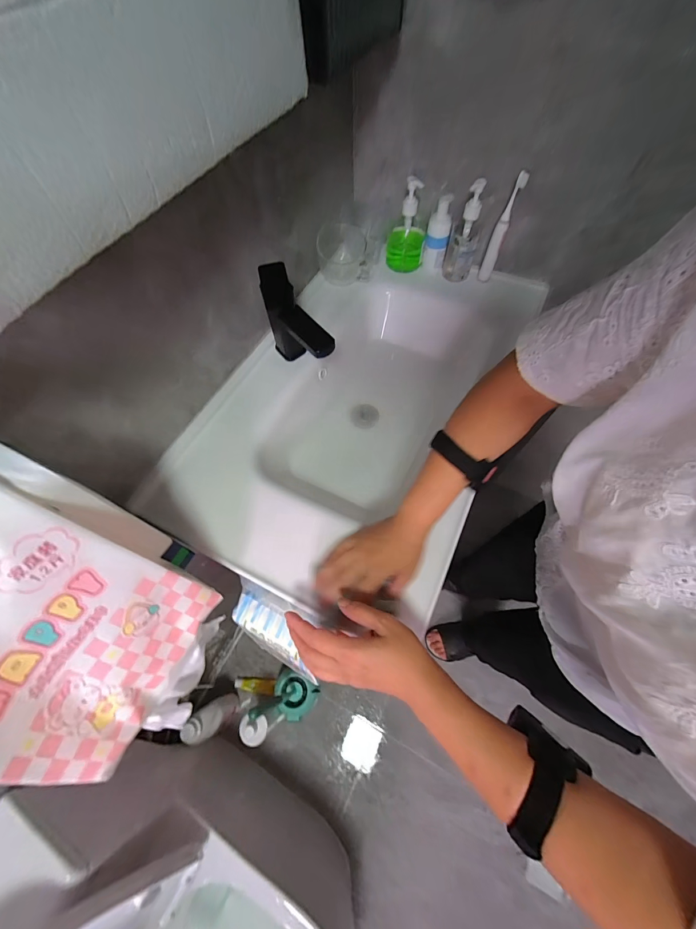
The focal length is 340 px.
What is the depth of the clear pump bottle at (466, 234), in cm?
70.4
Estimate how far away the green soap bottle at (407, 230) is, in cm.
72.8
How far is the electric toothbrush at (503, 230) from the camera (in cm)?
68.4
